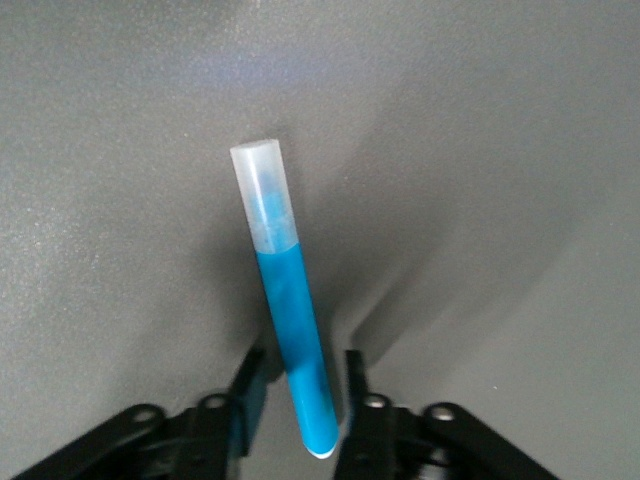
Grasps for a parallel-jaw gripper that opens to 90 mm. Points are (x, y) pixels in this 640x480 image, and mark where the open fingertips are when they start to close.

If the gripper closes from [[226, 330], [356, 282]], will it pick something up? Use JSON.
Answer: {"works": true}

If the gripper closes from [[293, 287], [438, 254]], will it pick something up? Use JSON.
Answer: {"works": false, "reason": "finger_hits_object"}

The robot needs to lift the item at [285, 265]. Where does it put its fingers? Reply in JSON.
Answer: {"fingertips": [[243, 325], [341, 301]]}

